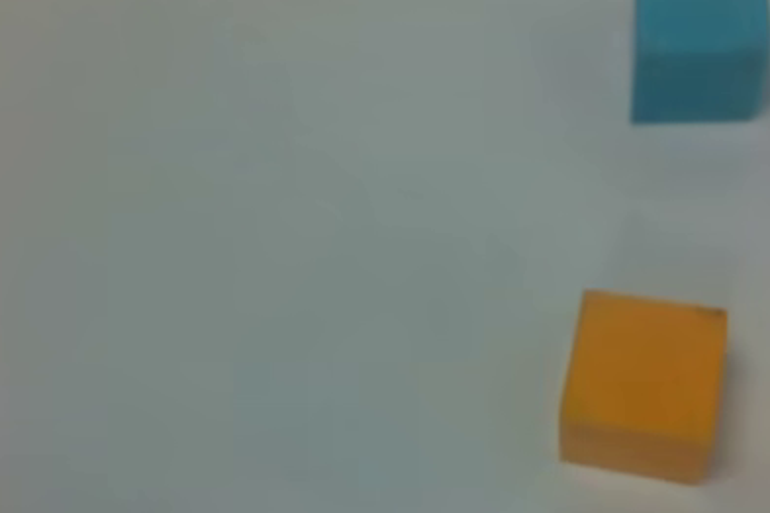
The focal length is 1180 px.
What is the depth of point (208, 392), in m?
0.38
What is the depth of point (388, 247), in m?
0.40
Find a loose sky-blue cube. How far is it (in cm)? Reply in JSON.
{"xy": [702, 32], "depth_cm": 36.6}
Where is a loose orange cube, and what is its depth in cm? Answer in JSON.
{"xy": [643, 382], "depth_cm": 32.2}
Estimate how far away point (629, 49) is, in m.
0.42
